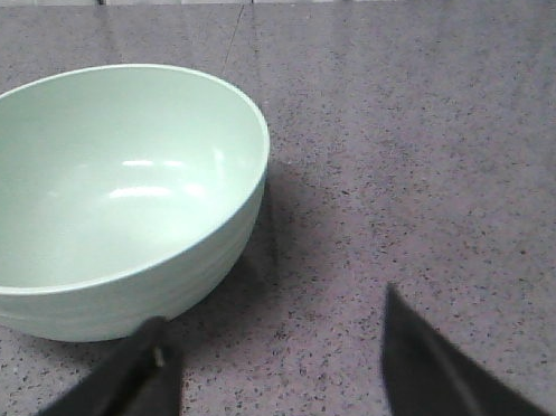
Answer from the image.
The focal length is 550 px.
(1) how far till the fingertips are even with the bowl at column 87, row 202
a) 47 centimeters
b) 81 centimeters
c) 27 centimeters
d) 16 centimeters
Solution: c
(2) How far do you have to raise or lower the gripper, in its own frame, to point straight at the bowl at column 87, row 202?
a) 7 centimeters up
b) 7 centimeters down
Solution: b
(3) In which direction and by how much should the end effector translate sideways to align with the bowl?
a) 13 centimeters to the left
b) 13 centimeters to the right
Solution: a
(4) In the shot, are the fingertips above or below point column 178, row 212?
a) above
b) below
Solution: b
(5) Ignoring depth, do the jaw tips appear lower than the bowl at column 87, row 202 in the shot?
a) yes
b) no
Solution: a
